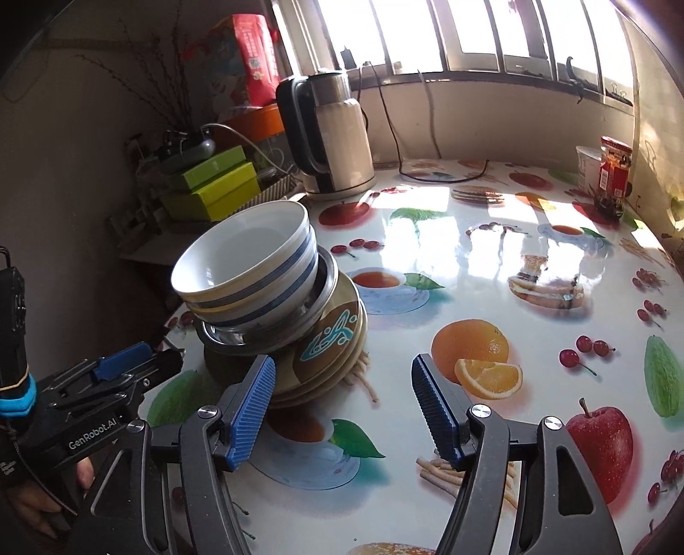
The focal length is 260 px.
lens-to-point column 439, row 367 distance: 18.2 cm
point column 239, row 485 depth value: 14.3 cm
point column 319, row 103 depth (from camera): 35.1 cm
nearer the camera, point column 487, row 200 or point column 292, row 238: Point column 292, row 238
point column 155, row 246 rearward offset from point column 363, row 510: 49.8 cm
